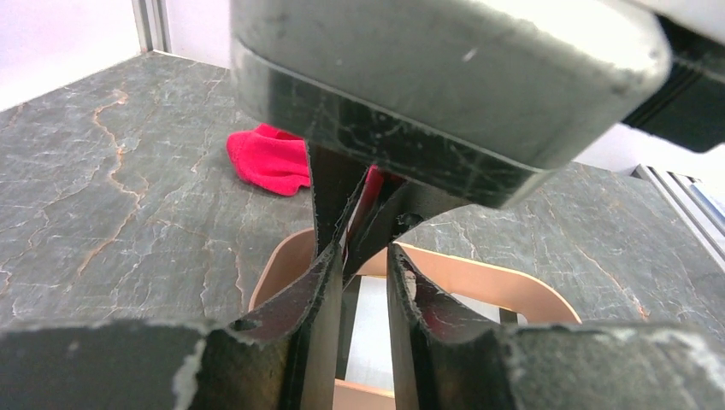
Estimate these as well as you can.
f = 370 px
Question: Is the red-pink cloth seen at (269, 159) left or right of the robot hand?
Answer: My answer: left.

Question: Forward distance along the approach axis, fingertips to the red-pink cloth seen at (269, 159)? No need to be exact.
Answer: 15cm in the pointing direction.

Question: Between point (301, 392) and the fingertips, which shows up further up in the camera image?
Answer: In the camera image, the fingertips appear further up.

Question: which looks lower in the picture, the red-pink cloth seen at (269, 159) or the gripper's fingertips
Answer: The gripper's fingertips are lower in the picture.

